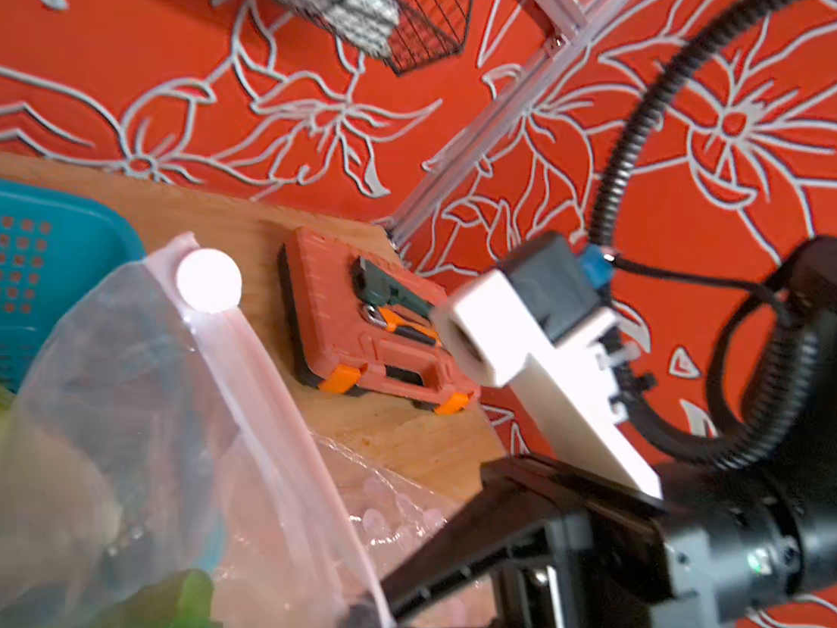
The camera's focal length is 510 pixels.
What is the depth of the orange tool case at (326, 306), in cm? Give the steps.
Real span ≈ 22.7 cm
Edge pixels: (280, 255), (413, 402)
Apparent span = sqrt((413 - 280)^2 + (402 - 255)^2) = 198 px
Distance = focal length * real span / apparent span = 510 * 22.7 / 198 = 58.5 cm
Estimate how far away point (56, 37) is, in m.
0.425
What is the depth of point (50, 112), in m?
0.470
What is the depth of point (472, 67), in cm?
70.2
